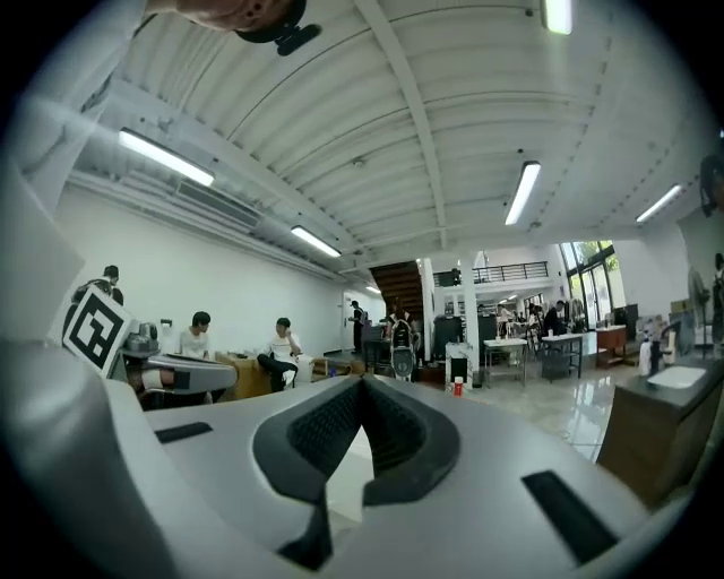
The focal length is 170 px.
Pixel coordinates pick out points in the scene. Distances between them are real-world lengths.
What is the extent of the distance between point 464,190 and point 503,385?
118.01 inches

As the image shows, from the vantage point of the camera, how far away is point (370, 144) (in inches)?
51.37

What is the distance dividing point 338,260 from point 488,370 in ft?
12.012

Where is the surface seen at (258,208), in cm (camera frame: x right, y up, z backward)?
(-141.9, 109.2, -198.0)

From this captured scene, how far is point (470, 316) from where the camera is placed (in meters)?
2.642

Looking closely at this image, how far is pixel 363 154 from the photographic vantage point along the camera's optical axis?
1.431 metres

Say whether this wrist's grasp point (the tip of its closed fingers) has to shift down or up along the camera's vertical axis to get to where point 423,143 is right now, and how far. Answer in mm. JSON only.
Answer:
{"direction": "up", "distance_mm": 1324}

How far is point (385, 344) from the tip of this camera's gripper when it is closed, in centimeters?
320.4

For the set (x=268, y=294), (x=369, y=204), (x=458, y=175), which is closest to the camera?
(x=458, y=175)

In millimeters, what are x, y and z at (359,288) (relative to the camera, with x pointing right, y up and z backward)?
(-108, 4, -4547)

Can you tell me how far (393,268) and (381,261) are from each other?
524 millimetres

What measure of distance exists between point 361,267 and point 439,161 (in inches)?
102.62

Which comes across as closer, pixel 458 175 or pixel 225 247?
pixel 458 175

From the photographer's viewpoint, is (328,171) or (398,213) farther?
(398,213)

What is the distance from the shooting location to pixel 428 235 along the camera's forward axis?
9.713ft

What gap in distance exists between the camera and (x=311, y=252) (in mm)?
3357

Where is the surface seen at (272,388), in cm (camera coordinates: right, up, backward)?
(-119.7, -130.8, -190.4)

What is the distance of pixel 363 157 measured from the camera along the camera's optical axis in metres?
1.470

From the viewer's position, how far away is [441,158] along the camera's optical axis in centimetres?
142.0

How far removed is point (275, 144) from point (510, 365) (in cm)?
453.3

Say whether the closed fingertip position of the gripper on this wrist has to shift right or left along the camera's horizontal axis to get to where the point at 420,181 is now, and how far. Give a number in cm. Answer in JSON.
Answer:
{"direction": "right", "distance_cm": 67.4}

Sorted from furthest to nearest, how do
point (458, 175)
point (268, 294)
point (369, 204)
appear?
1. point (268, 294)
2. point (369, 204)
3. point (458, 175)

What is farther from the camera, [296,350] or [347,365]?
[347,365]

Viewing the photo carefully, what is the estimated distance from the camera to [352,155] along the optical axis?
1.430 meters

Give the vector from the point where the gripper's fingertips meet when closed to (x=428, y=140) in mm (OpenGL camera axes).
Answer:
(566, 1332, -1037)

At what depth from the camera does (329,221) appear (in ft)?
7.961

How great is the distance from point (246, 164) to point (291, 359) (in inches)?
90.95
